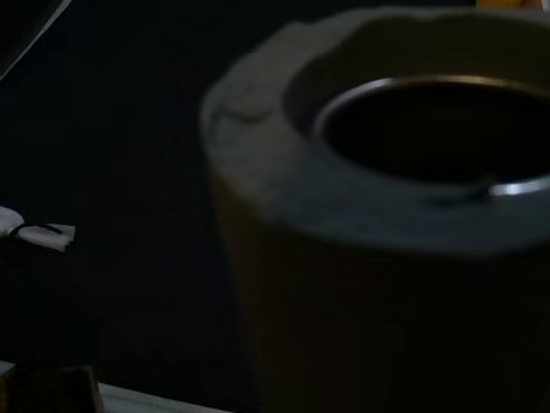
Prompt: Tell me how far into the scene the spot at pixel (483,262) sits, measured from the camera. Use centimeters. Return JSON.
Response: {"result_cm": 6.1}

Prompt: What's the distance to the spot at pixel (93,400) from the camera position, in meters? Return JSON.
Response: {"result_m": 0.576}

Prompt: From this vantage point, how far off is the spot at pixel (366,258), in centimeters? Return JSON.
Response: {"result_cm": 6.4}

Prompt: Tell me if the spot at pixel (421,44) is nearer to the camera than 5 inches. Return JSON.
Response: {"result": true}

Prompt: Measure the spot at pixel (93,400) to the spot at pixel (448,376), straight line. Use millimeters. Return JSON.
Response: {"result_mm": 566}

